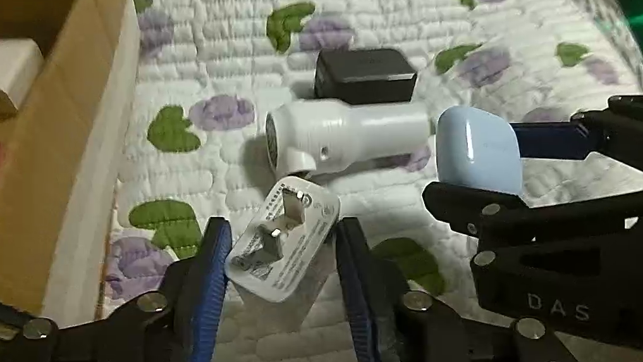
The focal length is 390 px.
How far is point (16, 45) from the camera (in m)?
0.232
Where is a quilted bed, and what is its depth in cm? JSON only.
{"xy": [360, 0], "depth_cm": 32.0}
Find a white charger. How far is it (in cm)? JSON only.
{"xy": [2, 73], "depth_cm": 21.4}
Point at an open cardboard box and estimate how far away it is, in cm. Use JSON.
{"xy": [63, 102], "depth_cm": 13.0}
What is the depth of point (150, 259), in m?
0.193
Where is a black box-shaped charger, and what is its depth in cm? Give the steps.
Position in the image: (363, 74)
Endpoints: (315, 76), (416, 76)
Apparent span = 416 - 315 = 101 px
Real span ≈ 7.2 cm
Depth = focal length × real span / apparent span = 390 × 7.2 / 101 = 27.8 cm
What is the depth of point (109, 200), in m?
0.180
